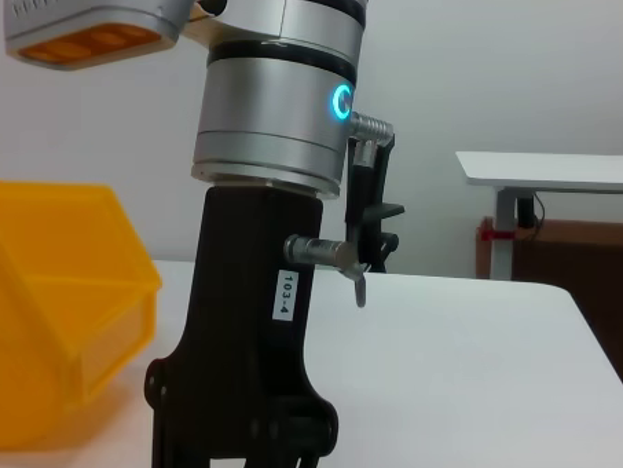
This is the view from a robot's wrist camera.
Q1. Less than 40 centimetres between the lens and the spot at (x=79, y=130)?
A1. Nope

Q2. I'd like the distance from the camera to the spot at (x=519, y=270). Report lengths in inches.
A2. Roughly 93.3 inches from the viewpoint.

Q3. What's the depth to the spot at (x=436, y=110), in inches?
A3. It's 108.3 inches away.

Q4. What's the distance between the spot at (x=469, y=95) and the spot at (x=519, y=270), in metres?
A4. 0.655 metres

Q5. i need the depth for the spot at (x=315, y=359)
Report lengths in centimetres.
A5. 57.1 centimetres.

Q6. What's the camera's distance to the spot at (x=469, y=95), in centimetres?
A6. Estimated at 272.8 centimetres.

